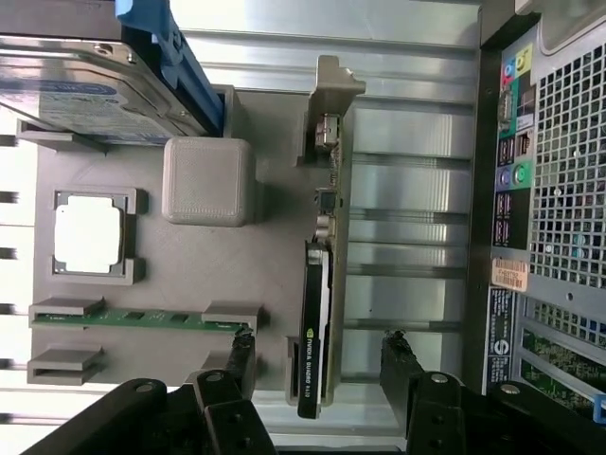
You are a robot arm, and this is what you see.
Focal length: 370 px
<question>Give me the depth of the gpu at 314,313. Answer in millimeters. Reply in plain English.</question>
<answer>The depth is 188 mm.</answer>
<question>Would the spot at pixel 258,66 be farther from the viewpoint than the spot at pixel 522,216? Answer yes or no.</question>
<answer>yes</answer>
<question>How far back from the spot at pixel 237,170 is the spot at pixel 56,396 along the optical axis in millimeters? Reply in plain English.</question>
<answer>Depth difference is 150 mm.</answer>
<question>How far off is the grey tray at 278,143 from whoever took this picture in millimeters? Reply in plain English.</question>
<answer>260 mm, roughly.</answer>
<question>Which has the lower depth value, the spot at pixel 351,275 or the spot at pixel 65,132? Reply in plain English.</question>
<answer>Closer: the spot at pixel 65,132</answer>
